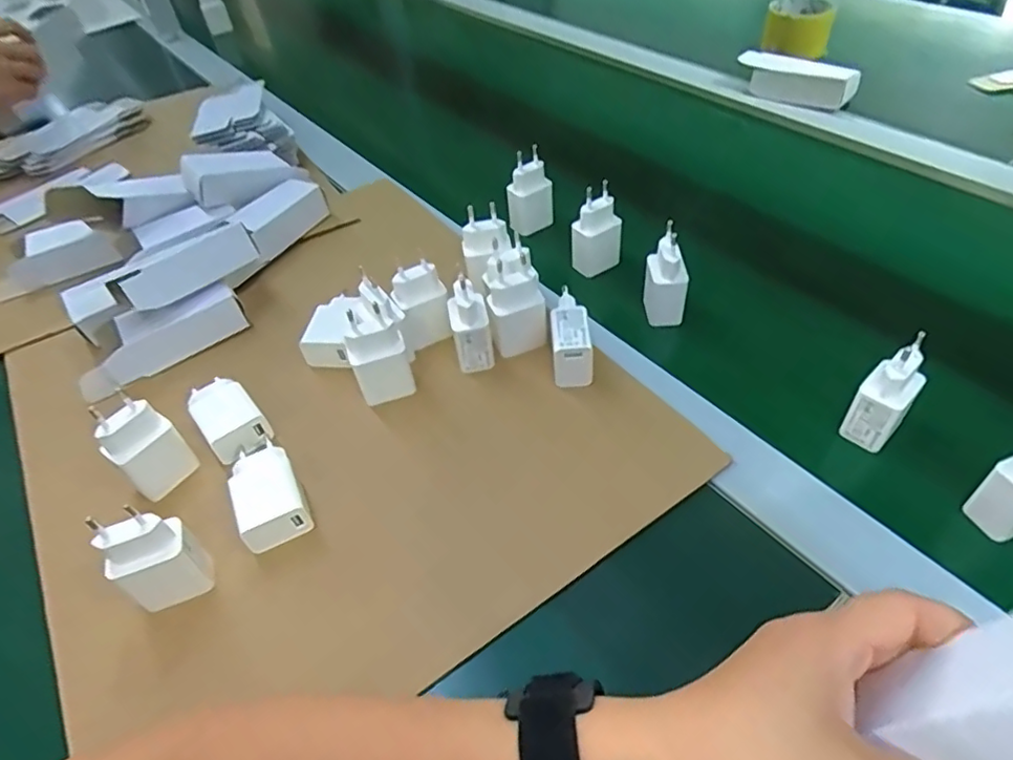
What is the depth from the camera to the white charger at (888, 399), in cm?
39.2
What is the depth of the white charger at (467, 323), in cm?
45.3
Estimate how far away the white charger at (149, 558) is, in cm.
34.0
